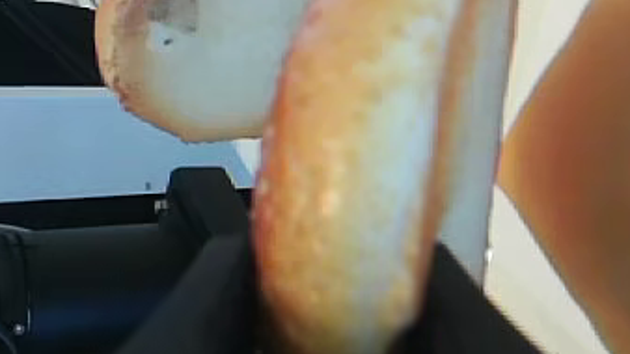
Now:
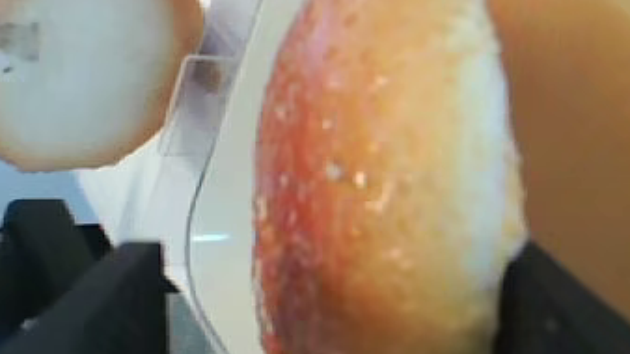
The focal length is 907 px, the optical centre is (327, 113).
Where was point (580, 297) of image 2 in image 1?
on the gripper
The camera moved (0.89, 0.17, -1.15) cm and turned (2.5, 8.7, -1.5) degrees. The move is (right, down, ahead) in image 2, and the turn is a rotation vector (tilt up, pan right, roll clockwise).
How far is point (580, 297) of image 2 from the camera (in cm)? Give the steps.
Match in image 1: it moves with the camera, so can't triangulate
Estimated depth ~ 10.0 cm
